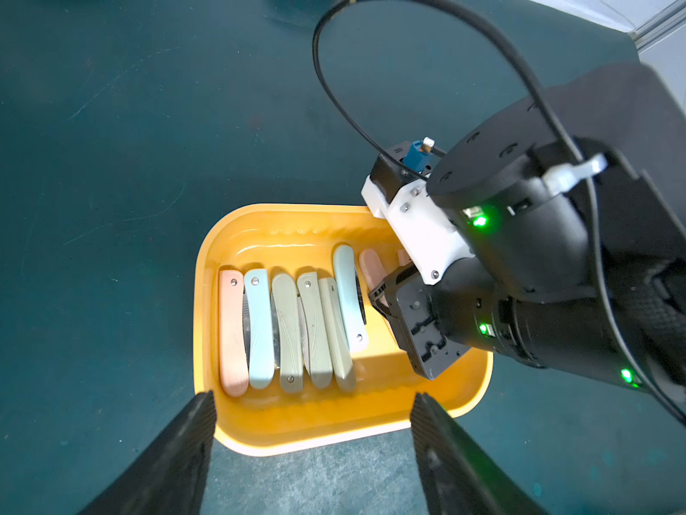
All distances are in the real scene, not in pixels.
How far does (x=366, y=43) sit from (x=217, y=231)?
0.31 meters

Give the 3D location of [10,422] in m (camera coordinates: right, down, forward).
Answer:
(-0.238, 0.110, 0.185)

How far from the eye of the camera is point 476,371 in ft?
0.86

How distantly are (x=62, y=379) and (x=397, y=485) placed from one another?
29.4 centimetres

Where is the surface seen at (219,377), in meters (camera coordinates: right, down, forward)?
(-0.101, 0.090, 0.226)

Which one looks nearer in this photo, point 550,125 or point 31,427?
point 550,125

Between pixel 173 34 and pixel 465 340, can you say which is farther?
pixel 173 34

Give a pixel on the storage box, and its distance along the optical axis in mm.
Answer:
(286, 427), 211 mm

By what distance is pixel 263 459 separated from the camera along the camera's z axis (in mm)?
240

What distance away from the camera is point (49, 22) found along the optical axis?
23.9cm

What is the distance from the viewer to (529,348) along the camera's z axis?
15.1 cm

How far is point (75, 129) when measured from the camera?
9.09 inches

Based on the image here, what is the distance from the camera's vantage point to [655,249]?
0.10m

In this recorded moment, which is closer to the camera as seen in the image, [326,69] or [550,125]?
[550,125]

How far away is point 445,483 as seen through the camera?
0.08 metres

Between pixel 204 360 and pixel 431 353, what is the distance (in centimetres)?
15.1

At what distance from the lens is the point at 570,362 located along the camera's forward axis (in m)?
0.14

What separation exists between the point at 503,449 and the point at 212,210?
37.5cm
